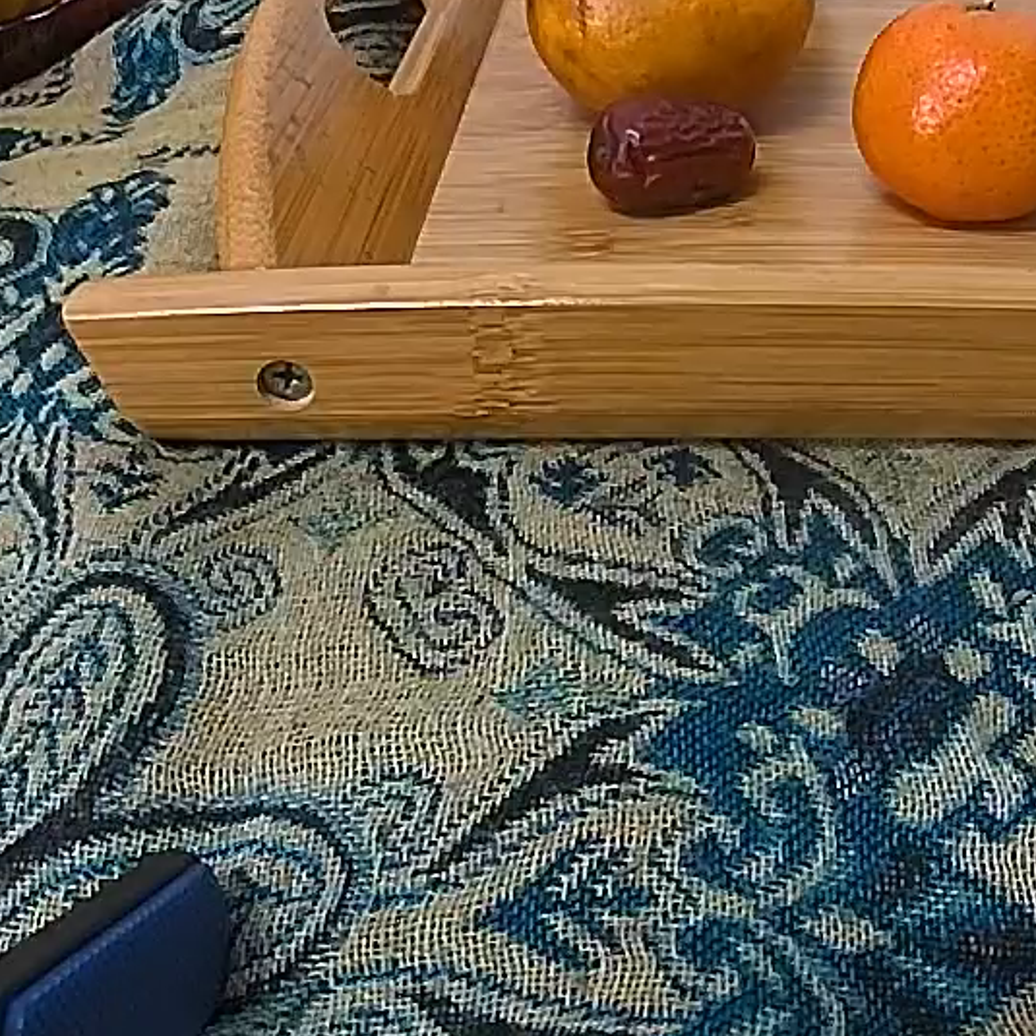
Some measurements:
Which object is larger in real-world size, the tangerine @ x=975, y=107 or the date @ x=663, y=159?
The tangerine

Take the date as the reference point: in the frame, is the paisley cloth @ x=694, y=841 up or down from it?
Down

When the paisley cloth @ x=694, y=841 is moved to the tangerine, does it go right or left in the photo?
Right

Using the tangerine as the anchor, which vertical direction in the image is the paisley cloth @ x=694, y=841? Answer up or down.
Down

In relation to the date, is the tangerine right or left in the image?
Right

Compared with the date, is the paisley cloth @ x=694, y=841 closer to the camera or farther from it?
Closer

